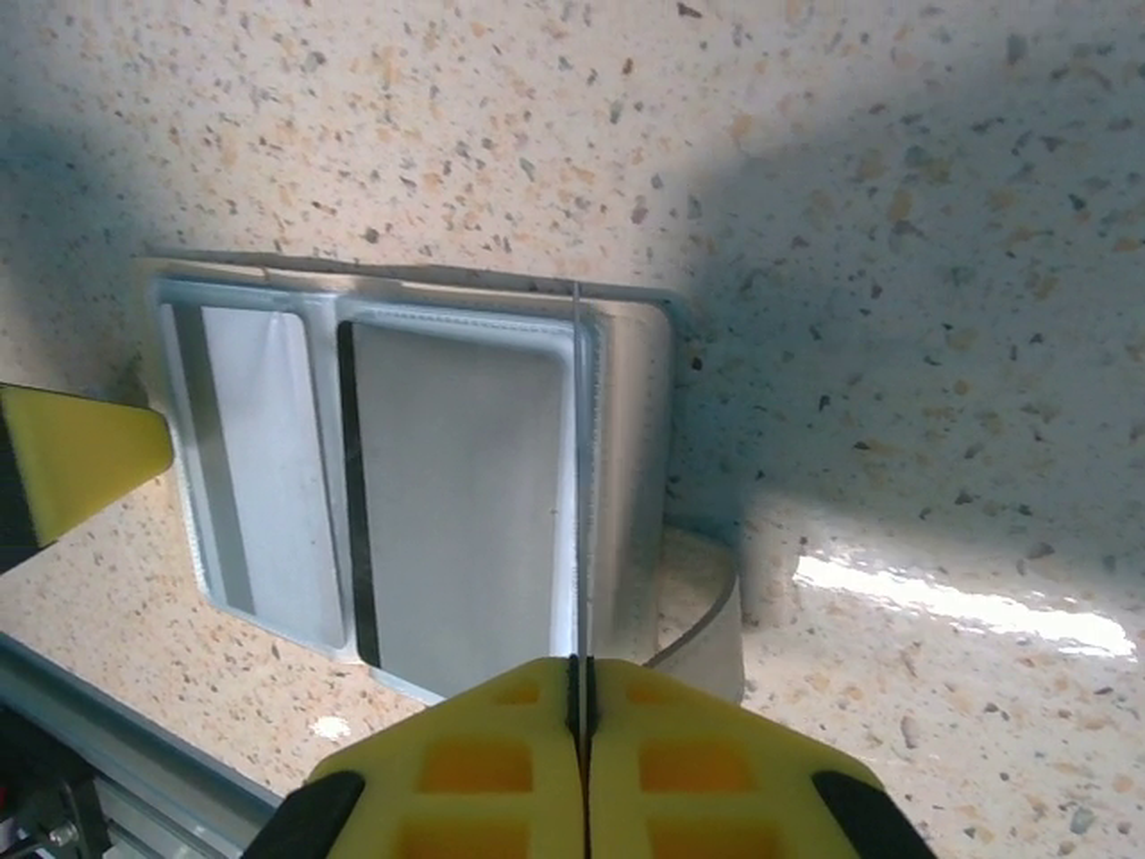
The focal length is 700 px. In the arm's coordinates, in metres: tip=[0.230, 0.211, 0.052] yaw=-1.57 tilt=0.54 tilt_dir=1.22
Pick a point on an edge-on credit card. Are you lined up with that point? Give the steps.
Edge-on credit card: at (576, 466)
Going straight down, the gripper lands at: (699, 566)
Offset right in the image: about -0.021 m
Offset up in the image: about 0.019 m
Image right, in the arm's axes = (cos(yaw), sin(yaw)) = (cos(-1.57), sin(-1.57)) = (0.001, -1.000)
Image up, in the arm's axes = (-sin(yaw), cos(yaw)) = (1.000, 0.001)
Move = offset right * image right + offset up * image up = -0.021 * (0.001, -1.000) + 0.019 * (1.000, 0.001) = (0.019, 0.021) m
Goal = tip + move = (0.230, 0.211) + (0.019, 0.021) = (0.249, 0.232) m
Distance to move = sqrt(0.019^2 + 0.021^2) = 0.028 m
Lined up (within 0.02 m)? 0.028 >= 0.02, so no
